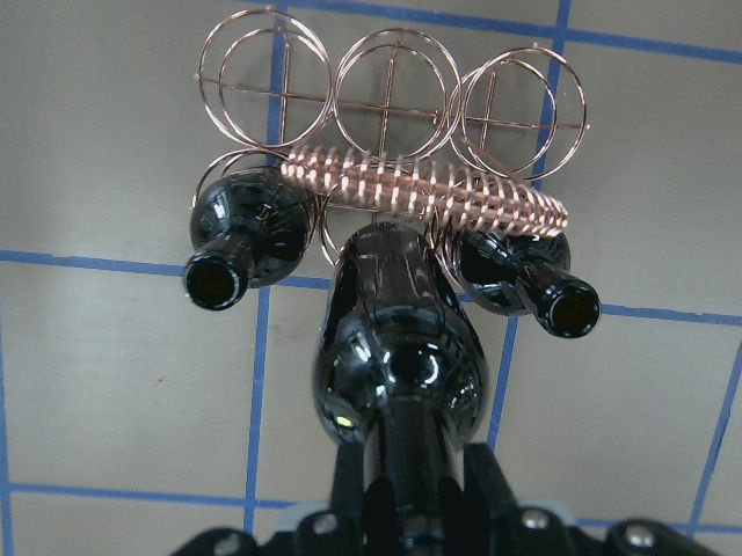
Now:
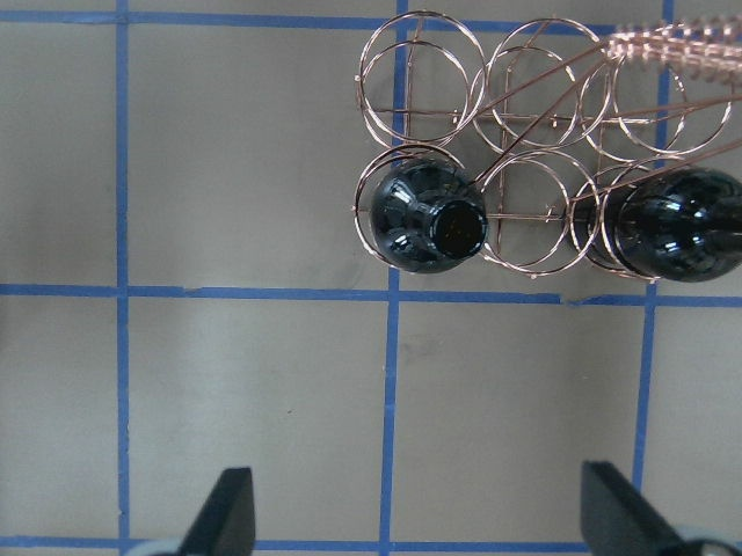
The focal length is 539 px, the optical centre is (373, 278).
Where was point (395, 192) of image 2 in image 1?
[215, 204]
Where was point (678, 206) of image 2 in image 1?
[496, 244]
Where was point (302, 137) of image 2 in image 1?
[173, 111]
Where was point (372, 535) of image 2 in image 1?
[239, 493]
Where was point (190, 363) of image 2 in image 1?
[62, 329]
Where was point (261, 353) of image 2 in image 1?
[132, 325]
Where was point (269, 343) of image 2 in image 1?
[140, 315]
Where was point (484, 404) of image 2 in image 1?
hidden
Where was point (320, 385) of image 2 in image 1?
[190, 357]
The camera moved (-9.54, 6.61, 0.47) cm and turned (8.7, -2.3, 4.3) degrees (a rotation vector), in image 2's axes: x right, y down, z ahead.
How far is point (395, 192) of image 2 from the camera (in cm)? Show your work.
Match in image 1: (215, 204)
Lens distortion: small
Without the rotation = (215, 204) rotated by (-8.7, 2.3, -4.3) degrees = (237, 298)
Parallax in x = 237 - 395 = -158 px
Pixels from centre = 237 - 373 = -136 px
Depth = (focal length * move right - pixels from centre * move ahead) / parallax = (539 * (-9.54) - (-136) * 0.47) / (-158) = (-5142.06 - (-63.92)) / (-158) = -5078.14 / (-158) = 32.1 cm
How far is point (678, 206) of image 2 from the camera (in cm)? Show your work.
Match in image 1: (496, 244)
Lens distortion: small
Without the rotation = (496, 244) rotated by (-8.7, 2.3, -4.3) degrees = (519, 316)
Parallax in x = 519 - 678 = -159 px
Pixels from centre = 519 - 373 = 146 px
Depth = (focal length * move right - pixels from centre * move ahead) / parallax = (539 * (-9.54) - 146 * 0.47) / (-159) = (-5142.06 - 68.62) / (-159) = -5210.68 / (-159) = 32.8 cm
